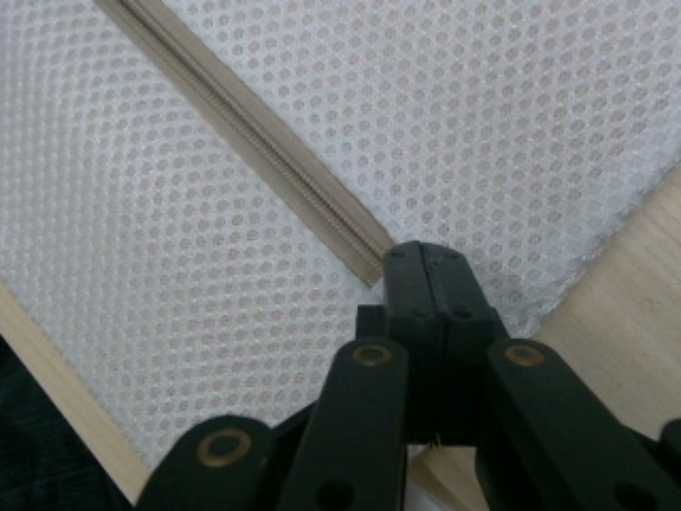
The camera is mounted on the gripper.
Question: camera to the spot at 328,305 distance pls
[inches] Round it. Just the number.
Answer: 4

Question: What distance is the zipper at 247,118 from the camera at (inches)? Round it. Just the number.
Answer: 4

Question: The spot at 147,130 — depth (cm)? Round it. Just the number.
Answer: 13

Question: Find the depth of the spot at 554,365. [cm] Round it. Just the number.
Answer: 6

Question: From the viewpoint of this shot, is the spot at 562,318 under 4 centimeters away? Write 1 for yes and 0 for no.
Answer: 0

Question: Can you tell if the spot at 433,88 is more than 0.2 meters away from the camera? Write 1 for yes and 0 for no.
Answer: 0

